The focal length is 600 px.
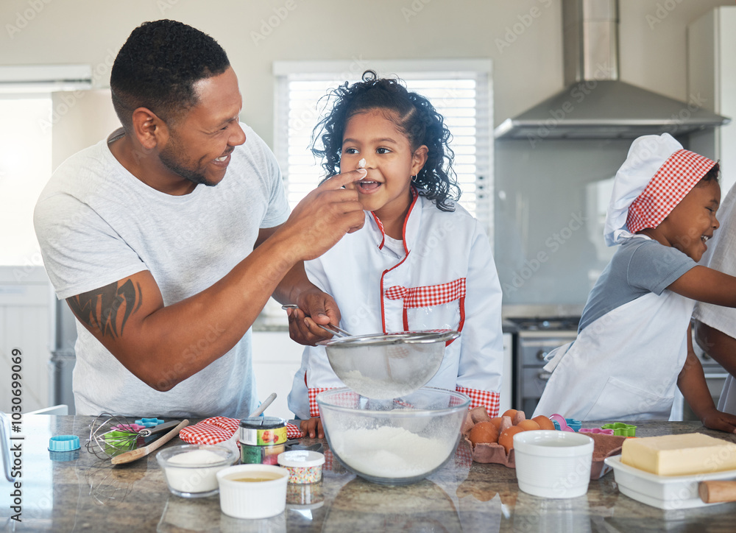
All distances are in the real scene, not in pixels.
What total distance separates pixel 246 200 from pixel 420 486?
0.86 metres

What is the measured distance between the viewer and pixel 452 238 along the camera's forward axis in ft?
4.99

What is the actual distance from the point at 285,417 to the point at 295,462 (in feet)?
6.81

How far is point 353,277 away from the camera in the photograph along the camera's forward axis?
1.52 m

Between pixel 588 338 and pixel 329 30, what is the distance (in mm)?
2519

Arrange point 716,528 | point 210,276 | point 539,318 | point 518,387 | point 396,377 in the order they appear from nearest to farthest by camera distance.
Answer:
point 716,528 → point 396,377 → point 210,276 → point 518,387 → point 539,318

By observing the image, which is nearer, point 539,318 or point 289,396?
point 289,396

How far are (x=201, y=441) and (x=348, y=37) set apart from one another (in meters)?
2.83

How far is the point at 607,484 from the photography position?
932 millimetres

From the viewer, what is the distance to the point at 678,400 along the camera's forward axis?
2662 millimetres

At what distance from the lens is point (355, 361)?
101 cm

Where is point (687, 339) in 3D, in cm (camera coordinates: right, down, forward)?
(79, 18, 150)

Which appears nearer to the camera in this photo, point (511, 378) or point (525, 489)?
point (525, 489)

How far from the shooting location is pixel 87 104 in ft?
9.68

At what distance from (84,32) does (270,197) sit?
8.30ft

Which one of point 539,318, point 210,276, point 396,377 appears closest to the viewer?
point 396,377

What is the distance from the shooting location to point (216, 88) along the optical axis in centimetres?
118

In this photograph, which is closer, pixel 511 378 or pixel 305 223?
pixel 305 223

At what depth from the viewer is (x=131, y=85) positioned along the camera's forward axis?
119 centimetres

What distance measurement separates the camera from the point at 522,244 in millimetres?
3443

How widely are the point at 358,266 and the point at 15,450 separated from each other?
82cm

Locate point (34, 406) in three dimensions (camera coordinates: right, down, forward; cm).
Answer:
(-190, 79, 344)

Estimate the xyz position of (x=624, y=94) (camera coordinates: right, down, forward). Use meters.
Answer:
(1.30, -0.87, 3.07)
